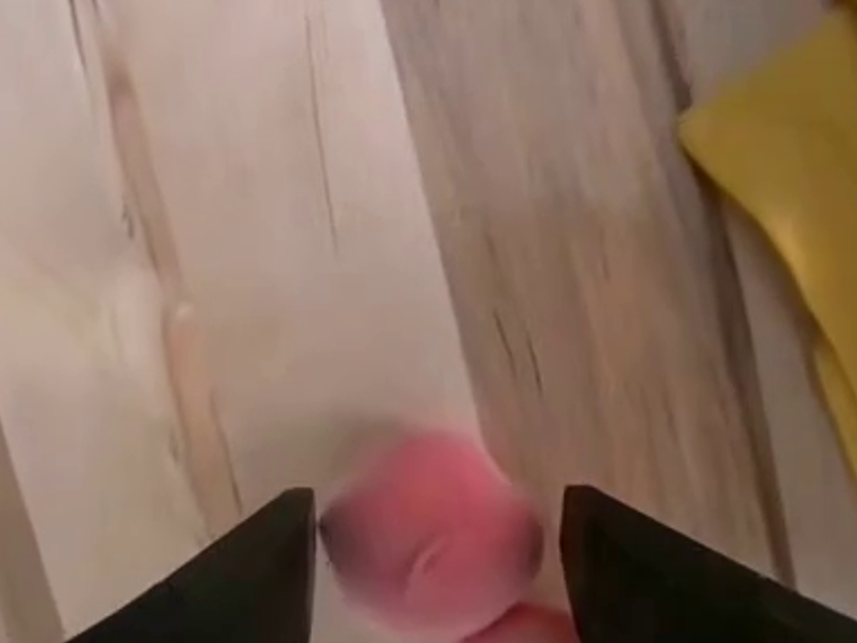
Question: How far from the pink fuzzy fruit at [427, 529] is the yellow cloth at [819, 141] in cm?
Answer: 7.8 centimeters

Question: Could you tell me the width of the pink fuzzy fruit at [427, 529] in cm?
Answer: 3.1 centimeters

